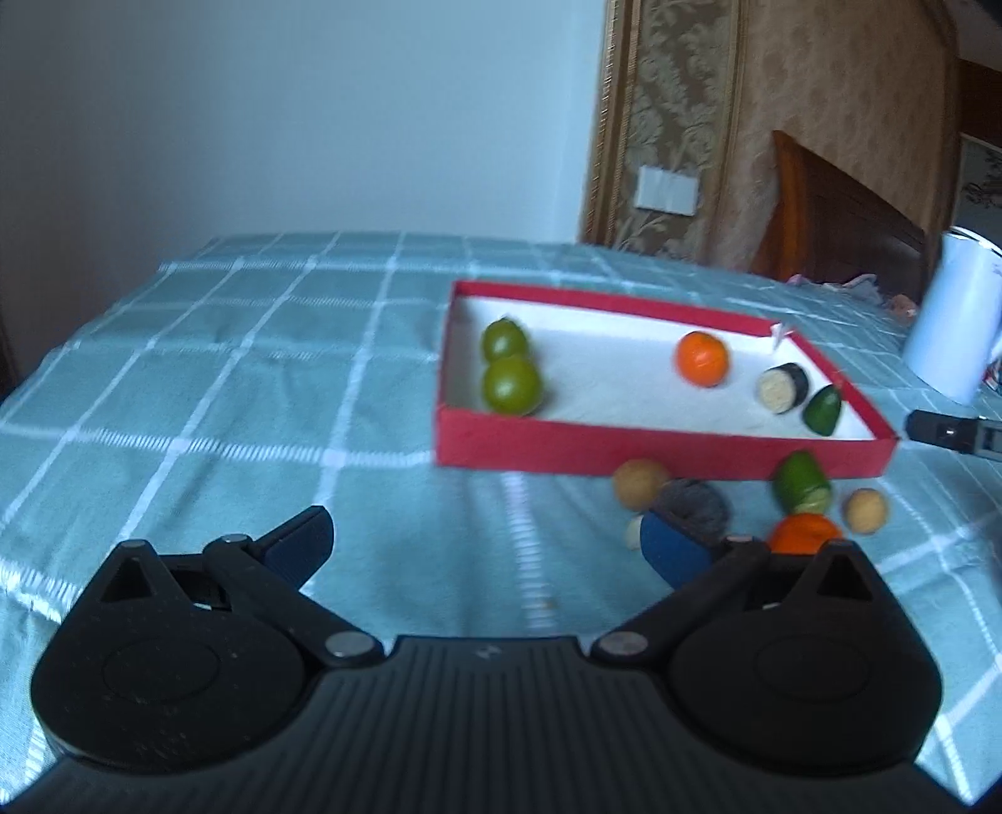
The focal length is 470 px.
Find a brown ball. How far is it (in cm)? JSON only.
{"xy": [641, 483], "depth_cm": 19.7}
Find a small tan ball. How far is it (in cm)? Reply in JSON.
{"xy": [866, 510], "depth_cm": 18.8}
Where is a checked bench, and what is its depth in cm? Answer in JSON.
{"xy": [220, 376], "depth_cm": 26.8}
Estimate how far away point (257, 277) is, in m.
0.43
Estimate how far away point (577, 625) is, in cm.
15.4
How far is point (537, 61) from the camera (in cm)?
71.4
